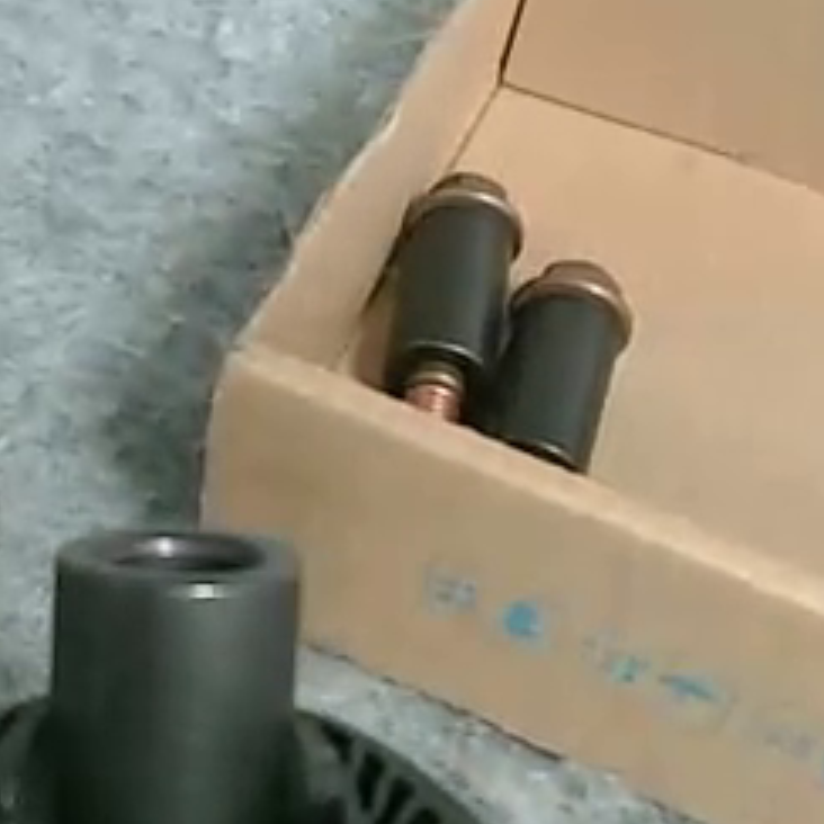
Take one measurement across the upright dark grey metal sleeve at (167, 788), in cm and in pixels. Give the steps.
Actual size ≈ 2.0 cm
Edge pixels: (42, 788), (298, 788)
Size in pixels = 298 − 42 = 256 px
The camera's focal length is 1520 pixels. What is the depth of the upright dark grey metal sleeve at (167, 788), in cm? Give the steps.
Distance from the camera = focal length × actual size ÷ size in pixels = 1520 × 2.0 ÷ 256 = 11.9 cm
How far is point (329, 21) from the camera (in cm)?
32.2
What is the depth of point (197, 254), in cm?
27.1
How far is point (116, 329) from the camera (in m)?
0.257
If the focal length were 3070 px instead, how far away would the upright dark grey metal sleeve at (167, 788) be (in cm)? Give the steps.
Distance from the camera = focal length × actual size ÷ size in pixels = 3070 × 2.0 ÷ 256 = 24.0 cm
